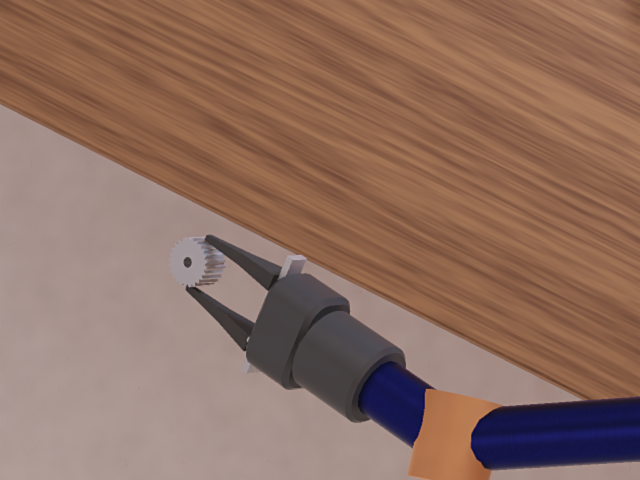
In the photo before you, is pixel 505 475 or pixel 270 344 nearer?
pixel 270 344

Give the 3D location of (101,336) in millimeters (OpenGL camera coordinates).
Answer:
(-231, -102, -2613)

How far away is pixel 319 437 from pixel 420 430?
1.00 metres

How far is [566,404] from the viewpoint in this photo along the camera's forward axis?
1575 mm

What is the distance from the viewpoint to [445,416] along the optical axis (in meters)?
1.59

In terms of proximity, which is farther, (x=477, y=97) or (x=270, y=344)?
(x=477, y=97)

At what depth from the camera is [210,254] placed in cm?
172.8

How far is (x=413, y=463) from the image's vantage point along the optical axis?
1.60m

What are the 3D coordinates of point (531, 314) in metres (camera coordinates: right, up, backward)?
(0.169, -0.059, -1.970)

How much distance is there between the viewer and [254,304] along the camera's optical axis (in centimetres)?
261.8

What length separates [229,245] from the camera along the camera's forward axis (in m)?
1.72

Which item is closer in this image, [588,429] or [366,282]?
[588,429]

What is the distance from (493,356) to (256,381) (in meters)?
0.25

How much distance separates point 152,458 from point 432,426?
1041 mm

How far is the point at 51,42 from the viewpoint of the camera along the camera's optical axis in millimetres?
1991

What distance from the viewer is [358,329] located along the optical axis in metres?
1.65
